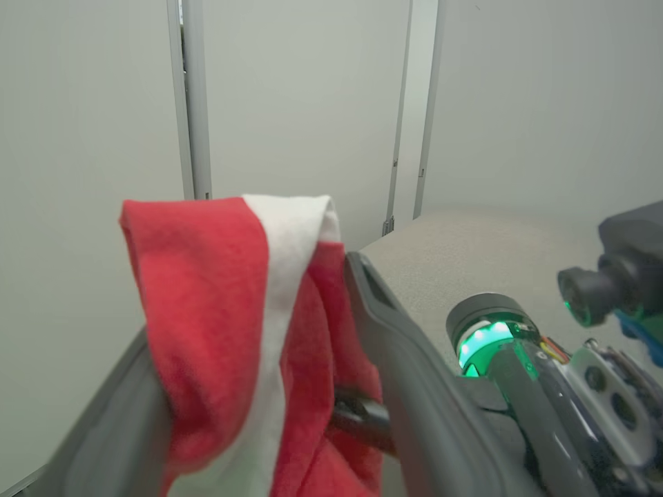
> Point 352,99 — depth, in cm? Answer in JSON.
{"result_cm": 114.2}
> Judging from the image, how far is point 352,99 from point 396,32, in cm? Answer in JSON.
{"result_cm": 38.0}
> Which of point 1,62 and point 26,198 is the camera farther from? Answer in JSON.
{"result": "point 26,198"}
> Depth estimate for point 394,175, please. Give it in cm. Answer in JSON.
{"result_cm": 156.6}
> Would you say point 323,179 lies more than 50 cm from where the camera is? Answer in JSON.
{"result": true}
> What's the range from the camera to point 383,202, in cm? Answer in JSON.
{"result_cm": 156.7}
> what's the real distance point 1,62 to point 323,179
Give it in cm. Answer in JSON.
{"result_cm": 85.1}
